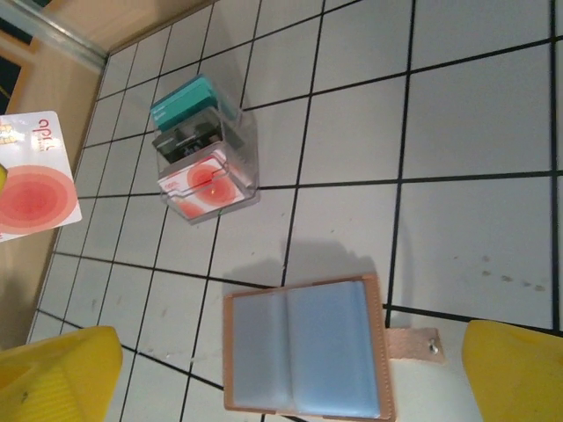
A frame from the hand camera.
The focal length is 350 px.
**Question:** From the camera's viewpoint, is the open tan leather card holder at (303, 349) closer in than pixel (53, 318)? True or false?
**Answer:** true

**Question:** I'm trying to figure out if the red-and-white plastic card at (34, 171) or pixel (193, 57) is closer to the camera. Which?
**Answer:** the red-and-white plastic card at (34, 171)

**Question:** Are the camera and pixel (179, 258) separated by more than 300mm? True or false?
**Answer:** true

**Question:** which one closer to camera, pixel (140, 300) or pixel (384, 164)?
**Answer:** pixel (384, 164)

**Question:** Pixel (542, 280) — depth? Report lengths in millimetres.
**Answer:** 213mm

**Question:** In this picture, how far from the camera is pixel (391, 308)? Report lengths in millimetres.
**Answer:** 260mm

